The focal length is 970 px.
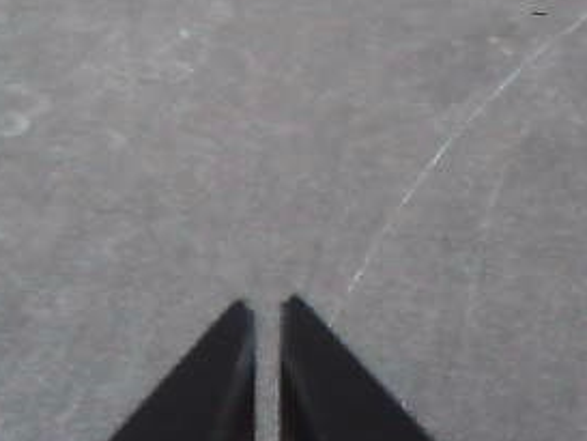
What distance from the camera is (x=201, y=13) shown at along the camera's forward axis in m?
0.419

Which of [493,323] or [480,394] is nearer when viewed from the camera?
[480,394]

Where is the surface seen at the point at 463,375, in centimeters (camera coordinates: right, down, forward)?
(4.7, 4.3, 28.0)

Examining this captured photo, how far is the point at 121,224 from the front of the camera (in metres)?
0.310

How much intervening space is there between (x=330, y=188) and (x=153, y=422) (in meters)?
0.246

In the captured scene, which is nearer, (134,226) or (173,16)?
(134,226)

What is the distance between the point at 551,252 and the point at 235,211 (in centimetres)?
10.5

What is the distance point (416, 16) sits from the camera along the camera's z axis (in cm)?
44.0

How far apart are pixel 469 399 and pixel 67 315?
11.4 cm

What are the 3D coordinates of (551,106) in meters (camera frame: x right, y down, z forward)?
(0.104, -0.046, 0.394)

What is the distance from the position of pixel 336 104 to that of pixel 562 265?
107 millimetres

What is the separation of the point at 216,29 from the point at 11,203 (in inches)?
5.44

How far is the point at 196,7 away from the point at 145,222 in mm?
146

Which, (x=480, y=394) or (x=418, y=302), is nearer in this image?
(x=480, y=394)

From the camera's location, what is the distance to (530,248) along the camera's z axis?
32.5 centimetres

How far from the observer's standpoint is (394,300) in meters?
0.299

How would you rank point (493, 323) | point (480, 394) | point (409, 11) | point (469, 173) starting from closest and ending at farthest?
point (480, 394) → point (493, 323) → point (469, 173) → point (409, 11)

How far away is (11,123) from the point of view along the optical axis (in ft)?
1.123

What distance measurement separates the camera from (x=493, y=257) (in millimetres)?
320

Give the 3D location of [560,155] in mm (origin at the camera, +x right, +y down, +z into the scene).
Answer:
(100, -24, 367)

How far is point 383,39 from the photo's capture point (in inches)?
16.54

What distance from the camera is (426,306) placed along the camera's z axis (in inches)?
11.76

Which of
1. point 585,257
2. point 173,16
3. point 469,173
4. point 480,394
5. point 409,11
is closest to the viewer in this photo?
point 480,394
